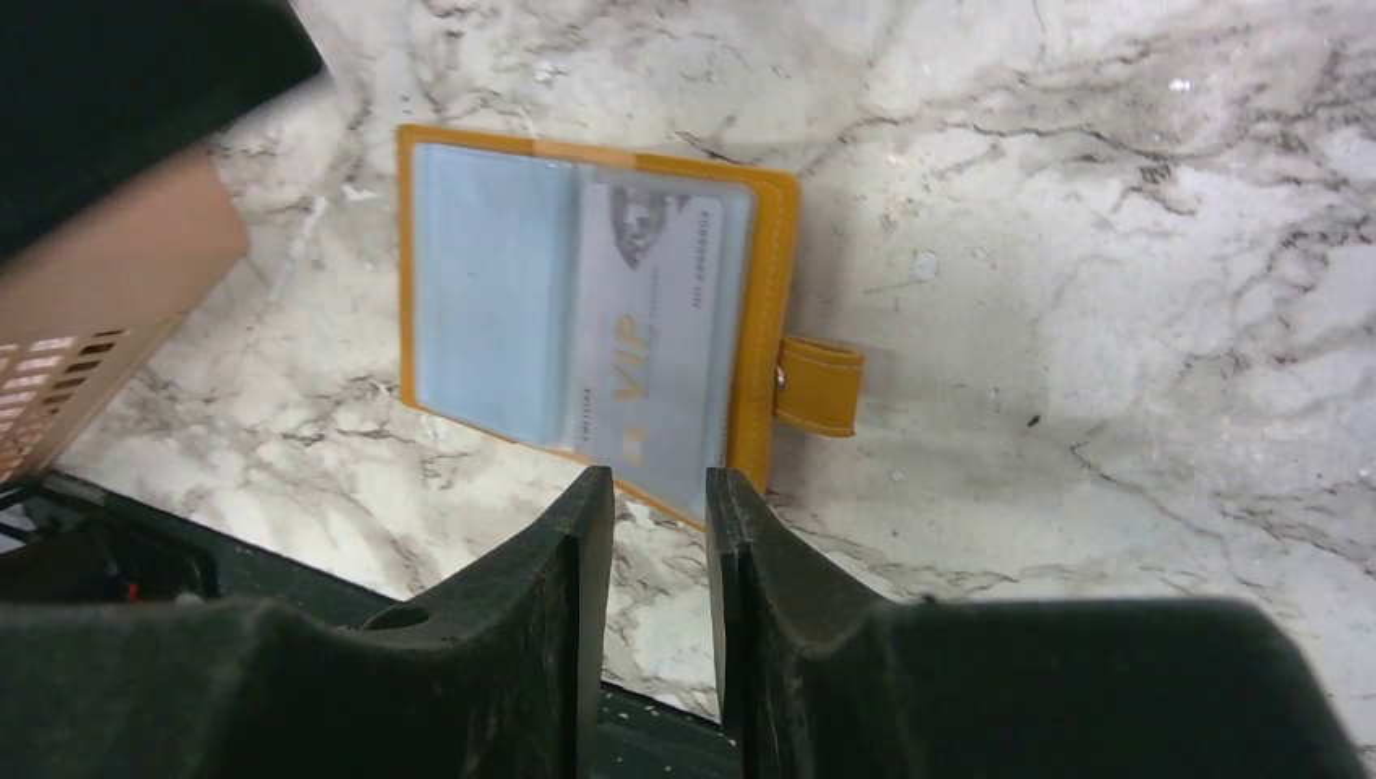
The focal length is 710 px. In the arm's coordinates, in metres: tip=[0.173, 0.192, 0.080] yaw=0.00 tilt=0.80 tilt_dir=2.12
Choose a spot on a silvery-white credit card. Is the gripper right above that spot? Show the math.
Silvery-white credit card: pixel (651, 228)
Spot straight below the gripper: (754, 425)
Gap right in the picture ~ -0.029 m
Gap up in the picture ~ 0.053 m
Picture right, in the arm's axes = (cos(yaw), sin(yaw)) = (cos(0.00), sin(0.00)) = (1.000, 0.000)
Picture up, in the arm's axes = (-sin(yaw), cos(yaw)) = (0.000, 1.000)
Move = gap right * picture right + gap up * picture up = -0.029 * (1.000, 0.000) + 0.053 * (0.000, 1.000) = (-0.029, 0.053) m
Goal = tip + move = (0.173, 0.192) + (-0.029, 0.053) = (0.144, 0.245) m
Distance to move = sqrt((-0.029)**2 + 0.053**2) = 0.060 m
Lined up (within 0.02 m)? 0.060 >= 0.02, so no
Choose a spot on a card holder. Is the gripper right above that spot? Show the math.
Card holder: pixel (599, 258)
Spot straight below the gripper: (754, 425)
Gap right in the picture ~ -0.050 m
Gap up in the picture ~ 0.044 m
Picture right, in the arm's axes = (cos(yaw), sin(yaw)) = (cos(0.00), sin(0.00)) = (1.000, 0.000)
Picture up, in the arm's axes = (-sin(yaw), cos(yaw)) = (0.000, 1.000)
Move = gap right * picture right + gap up * picture up = -0.050 * (1.000, 0.000) + 0.044 * (0.000, 1.000) = (-0.050, 0.044) m
Goal = tip + move = (0.173, 0.192) + (-0.050, 0.044) = (0.123, 0.236) m
Distance to move = sqrt((-0.050)**2 + 0.044**2) = 0.067 m
Lined up (within 0.02 m)? 0.067 >= 0.02, so no
